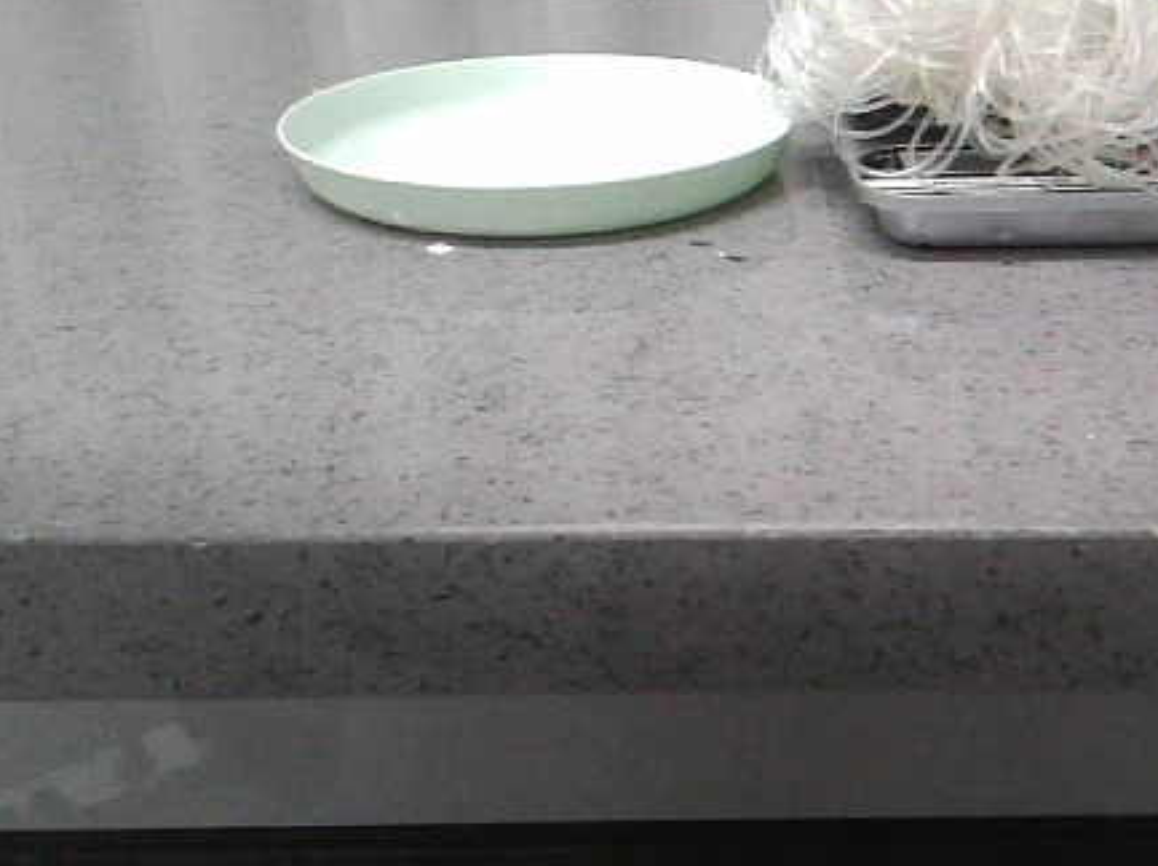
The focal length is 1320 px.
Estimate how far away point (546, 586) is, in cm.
26.3
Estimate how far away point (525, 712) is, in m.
0.297
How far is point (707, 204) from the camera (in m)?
0.428
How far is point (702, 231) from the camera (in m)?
0.427
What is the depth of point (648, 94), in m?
0.554
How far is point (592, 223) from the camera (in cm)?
40.4
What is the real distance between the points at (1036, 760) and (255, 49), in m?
0.772
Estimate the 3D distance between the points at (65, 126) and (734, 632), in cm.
82.5
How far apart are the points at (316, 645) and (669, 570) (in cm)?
7.4
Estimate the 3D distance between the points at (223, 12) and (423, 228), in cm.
55.9
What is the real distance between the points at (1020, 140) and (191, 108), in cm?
68.4
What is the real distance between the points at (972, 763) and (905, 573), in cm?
6.9
